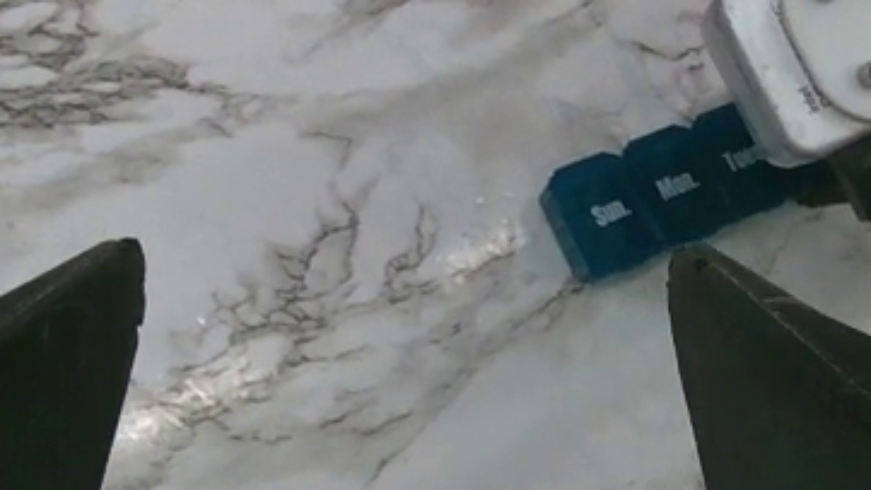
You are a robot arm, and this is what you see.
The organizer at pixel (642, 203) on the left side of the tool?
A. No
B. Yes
A.
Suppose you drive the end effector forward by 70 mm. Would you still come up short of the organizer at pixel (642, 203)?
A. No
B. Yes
B.
